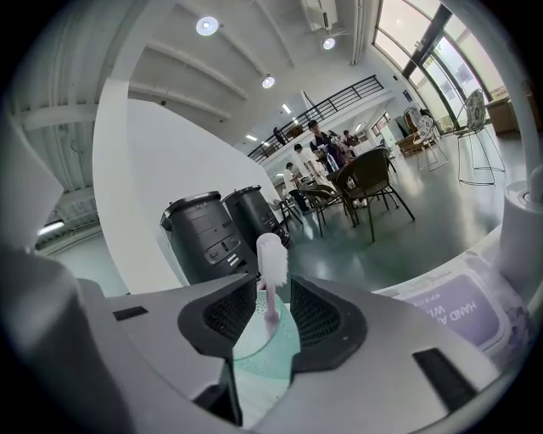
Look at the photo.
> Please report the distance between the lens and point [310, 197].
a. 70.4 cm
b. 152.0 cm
b
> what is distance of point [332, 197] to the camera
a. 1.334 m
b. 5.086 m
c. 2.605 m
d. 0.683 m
a
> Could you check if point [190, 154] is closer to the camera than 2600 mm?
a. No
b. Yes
b
